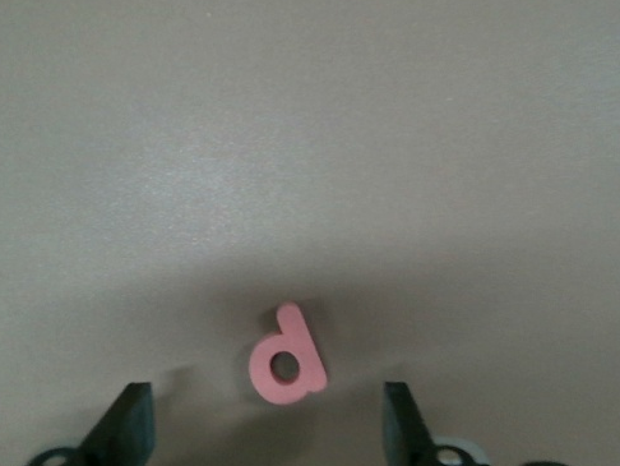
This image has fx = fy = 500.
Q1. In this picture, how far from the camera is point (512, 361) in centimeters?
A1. 19.4 cm

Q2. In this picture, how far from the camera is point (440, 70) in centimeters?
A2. 19.4 cm

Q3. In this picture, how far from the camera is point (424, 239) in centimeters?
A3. 19.2 cm

